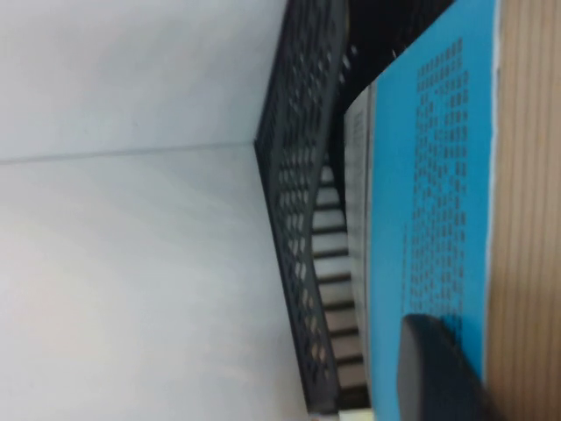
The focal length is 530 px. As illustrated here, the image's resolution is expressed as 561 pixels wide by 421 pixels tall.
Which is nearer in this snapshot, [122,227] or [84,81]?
[84,81]

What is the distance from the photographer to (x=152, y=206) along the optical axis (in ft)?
1.72

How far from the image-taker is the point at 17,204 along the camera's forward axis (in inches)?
19.47

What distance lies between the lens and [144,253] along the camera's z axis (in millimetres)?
501

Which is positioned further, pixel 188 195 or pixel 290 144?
pixel 188 195

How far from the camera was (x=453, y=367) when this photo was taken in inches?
3.42

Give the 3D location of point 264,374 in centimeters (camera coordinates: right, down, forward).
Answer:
(-1.2, 14.1, 47.7)

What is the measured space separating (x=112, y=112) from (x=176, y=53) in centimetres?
9.0

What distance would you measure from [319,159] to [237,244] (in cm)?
21.1

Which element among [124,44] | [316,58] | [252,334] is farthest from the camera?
[252,334]

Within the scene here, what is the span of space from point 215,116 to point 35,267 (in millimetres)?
211

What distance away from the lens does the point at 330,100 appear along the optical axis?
303 millimetres

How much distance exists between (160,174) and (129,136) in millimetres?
54

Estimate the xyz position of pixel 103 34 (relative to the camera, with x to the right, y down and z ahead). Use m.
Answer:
(-0.122, -0.129, 0.376)

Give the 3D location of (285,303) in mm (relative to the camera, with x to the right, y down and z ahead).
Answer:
(8, 83, 509)

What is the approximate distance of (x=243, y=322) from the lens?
1.617 feet

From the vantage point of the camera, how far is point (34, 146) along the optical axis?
0.48 metres

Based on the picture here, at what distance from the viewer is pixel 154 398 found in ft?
1.47

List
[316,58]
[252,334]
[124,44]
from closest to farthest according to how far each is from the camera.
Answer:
[316,58]
[124,44]
[252,334]

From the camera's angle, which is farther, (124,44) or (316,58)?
(124,44)

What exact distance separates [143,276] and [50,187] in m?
0.13

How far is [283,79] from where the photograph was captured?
40.6cm

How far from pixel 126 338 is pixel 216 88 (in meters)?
0.23
